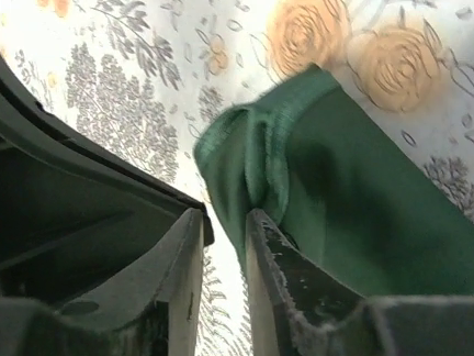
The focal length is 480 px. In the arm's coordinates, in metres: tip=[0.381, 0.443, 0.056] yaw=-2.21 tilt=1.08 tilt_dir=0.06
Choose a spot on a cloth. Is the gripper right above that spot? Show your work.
Cloth: at (371, 222)
Where the gripper would land: (321, 196)
Gap right in the image: about 0.034 m
Gap up in the image: about 0.000 m
Image right, in the arm's axes = (cos(yaw), sin(yaw)) = (cos(-2.21), sin(-2.21)) = (-0.597, -0.803)
Image up, in the arm's axes = (-sin(yaw), cos(yaw)) = (0.803, -0.597)
Move = gap right * image right + gap up * image up = 0.034 * (-0.597, -0.803) + 0.000 * (0.803, -0.597) = (-0.020, -0.027) m
Target = tip + move = (0.381, 0.443) + (-0.020, -0.027) = (0.361, 0.416) m
Distance to move = sqrt((-0.020)^2 + (-0.027)^2) = 0.034 m
Lined up (within 0.02 m)? 0.034 >= 0.02, so no
